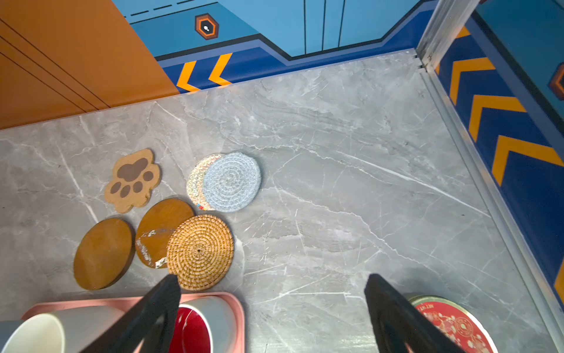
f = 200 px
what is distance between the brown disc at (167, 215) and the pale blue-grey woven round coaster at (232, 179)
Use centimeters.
12.9 centimeters
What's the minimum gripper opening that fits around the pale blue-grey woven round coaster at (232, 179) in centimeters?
10.7 centimeters
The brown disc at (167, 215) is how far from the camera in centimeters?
35.2 centimeters
